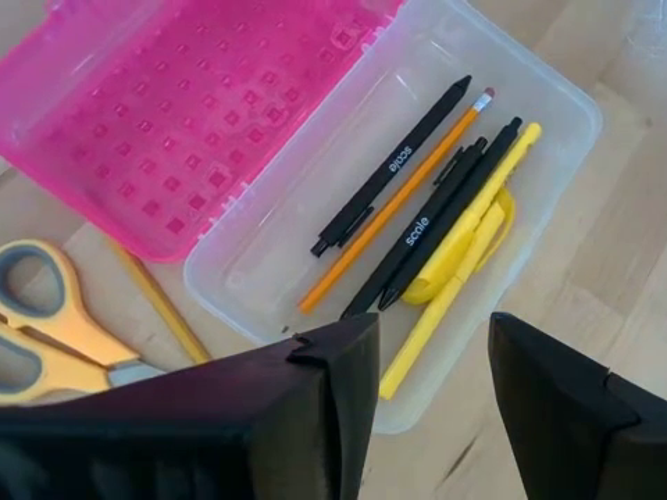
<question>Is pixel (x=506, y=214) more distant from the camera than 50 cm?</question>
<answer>No</answer>
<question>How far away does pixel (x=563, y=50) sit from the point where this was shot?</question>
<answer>That's 29.5 cm.</answer>
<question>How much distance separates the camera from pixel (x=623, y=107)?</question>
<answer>Roughly 28.7 cm.</answer>
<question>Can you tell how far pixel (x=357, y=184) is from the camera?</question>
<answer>Looks like 26.6 cm.</answer>
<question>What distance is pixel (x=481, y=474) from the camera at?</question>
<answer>I'd say 23.2 cm.</answer>
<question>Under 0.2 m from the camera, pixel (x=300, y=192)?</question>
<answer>No</answer>
